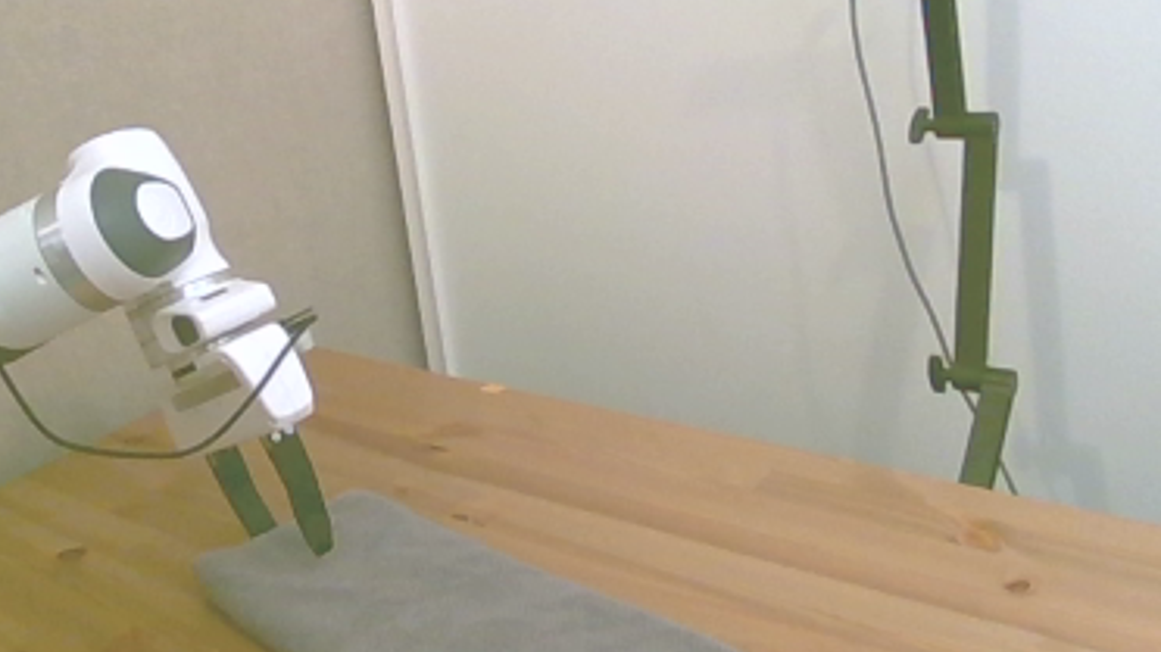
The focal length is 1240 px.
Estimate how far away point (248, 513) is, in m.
0.98
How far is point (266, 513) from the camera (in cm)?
99.2
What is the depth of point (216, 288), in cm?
93.2
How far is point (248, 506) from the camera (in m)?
0.98
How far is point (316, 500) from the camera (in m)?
0.92
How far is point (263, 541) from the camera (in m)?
0.98
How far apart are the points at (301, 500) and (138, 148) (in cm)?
28.9
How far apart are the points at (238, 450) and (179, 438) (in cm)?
5.8
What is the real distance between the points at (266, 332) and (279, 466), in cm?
10.1
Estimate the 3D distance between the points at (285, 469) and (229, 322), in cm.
11.8
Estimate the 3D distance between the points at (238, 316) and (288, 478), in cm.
12.6
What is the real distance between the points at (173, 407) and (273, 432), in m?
0.14
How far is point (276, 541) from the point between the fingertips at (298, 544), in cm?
4.0
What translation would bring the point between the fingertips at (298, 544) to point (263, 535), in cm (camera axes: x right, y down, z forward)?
-3.2, 0.0, 2.9
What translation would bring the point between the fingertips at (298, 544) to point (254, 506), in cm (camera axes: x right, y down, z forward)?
-3.9, -2.1, 3.1
